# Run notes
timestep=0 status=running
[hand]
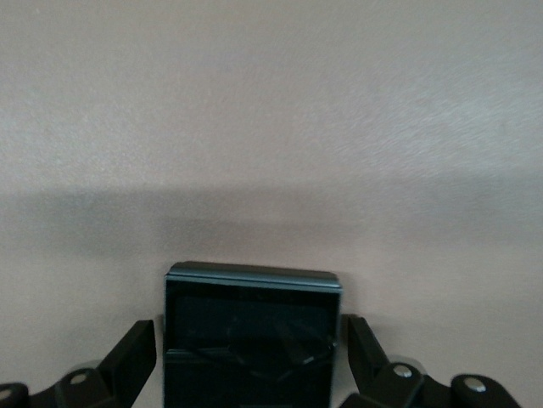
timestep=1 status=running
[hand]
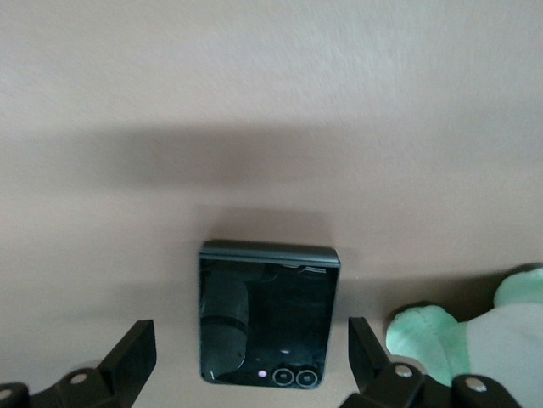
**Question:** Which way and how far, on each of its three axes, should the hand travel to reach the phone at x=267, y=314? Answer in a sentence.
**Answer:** For the jaws to reach the phone at x=267, y=314, they need to travel 0.008m right, 0.003m up and 0.006m forward.

